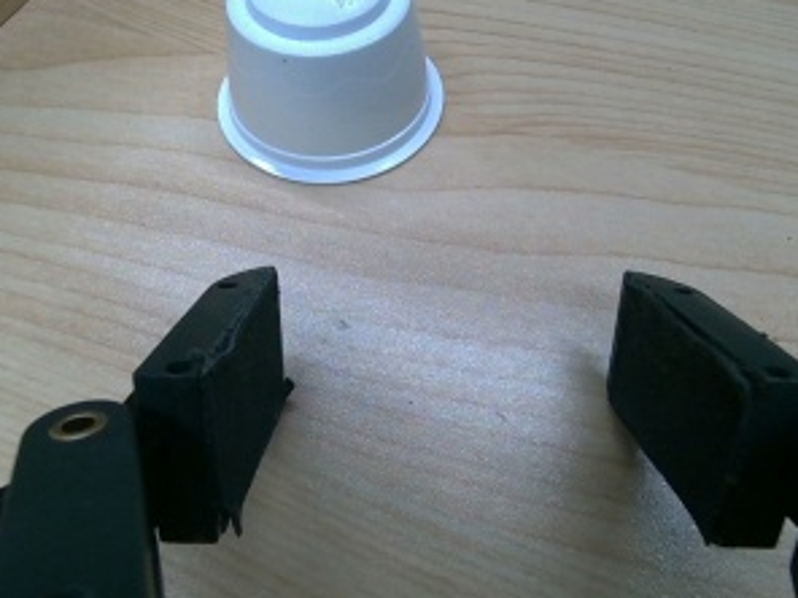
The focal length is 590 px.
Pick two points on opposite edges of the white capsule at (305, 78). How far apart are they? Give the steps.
Physical span ~ 5.2 cm
Edge pixels: (225, 78), (440, 78)
Span in pixels = 440 - 225 = 215 px
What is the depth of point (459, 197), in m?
0.130
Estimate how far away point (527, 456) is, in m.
0.103
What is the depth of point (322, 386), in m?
0.109
